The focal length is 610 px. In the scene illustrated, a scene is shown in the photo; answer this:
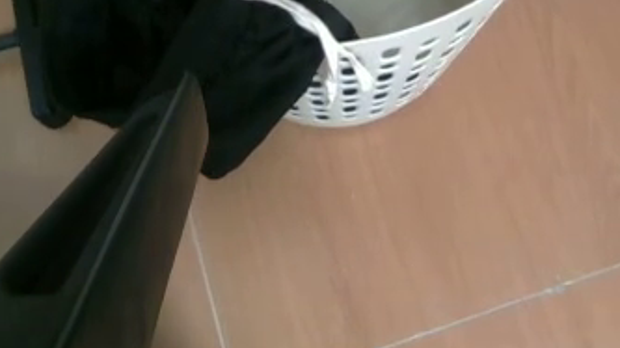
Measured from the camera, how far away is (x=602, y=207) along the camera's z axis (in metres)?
0.716

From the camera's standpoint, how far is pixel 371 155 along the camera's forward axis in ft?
2.472

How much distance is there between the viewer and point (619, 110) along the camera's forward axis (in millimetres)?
738

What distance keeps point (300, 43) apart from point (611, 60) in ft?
1.715

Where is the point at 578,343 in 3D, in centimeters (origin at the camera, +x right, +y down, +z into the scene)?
(31.3, 19.8, 68.7)

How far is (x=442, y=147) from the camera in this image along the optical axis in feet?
2.452

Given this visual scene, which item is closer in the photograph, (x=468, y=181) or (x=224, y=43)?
(x=224, y=43)

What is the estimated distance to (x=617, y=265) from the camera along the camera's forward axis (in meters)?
0.701

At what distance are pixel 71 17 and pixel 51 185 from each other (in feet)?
1.215

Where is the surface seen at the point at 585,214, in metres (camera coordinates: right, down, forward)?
(0.340, 0.052, 0.716)

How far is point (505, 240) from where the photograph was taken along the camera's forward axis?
718mm

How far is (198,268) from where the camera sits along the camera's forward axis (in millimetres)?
742

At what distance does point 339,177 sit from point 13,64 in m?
0.446

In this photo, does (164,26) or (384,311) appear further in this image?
(384,311)

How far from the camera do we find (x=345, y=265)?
0.729 metres

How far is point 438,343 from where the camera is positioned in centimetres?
70.1

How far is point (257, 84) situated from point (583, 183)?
487 millimetres

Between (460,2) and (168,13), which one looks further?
(460,2)

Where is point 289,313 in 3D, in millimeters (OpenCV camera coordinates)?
(-21, 161, 723)

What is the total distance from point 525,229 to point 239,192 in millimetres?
353

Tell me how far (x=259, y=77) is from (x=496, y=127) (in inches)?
16.62
